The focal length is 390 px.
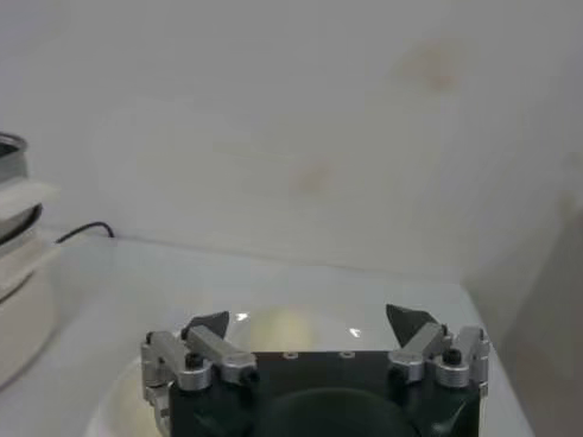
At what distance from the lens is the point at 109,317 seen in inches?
20.35

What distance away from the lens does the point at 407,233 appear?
0.606 metres

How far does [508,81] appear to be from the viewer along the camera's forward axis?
517 mm

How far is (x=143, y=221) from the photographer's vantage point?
0.663m

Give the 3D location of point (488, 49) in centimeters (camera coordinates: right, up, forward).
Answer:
(25.6, 21.9, 50.7)

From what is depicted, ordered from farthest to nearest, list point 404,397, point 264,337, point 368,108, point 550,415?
point 550,415
point 368,108
point 264,337
point 404,397

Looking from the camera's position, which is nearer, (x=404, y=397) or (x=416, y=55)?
(x=404, y=397)

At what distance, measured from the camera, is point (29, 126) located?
64.6 cm

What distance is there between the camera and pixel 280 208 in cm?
62.1

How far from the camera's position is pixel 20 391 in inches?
15.48

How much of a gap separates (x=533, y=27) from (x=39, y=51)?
27.62 inches

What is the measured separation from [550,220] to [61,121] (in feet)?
2.534

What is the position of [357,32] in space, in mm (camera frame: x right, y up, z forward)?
(88, 246, 521)

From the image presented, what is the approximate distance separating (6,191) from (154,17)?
330 millimetres

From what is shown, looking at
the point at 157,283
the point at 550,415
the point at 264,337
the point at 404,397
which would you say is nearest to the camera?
the point at 404,397

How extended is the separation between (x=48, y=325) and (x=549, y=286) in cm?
70.6

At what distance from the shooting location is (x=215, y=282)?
624 mm

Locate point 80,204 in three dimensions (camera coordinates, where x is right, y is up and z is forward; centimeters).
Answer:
(-36.3, 2.3, 66.9)

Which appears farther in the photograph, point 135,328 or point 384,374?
point 135,328

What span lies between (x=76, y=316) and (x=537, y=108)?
673 millimetres

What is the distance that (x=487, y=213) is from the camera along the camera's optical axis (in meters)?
0.579

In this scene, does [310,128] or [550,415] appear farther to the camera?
[550,415]
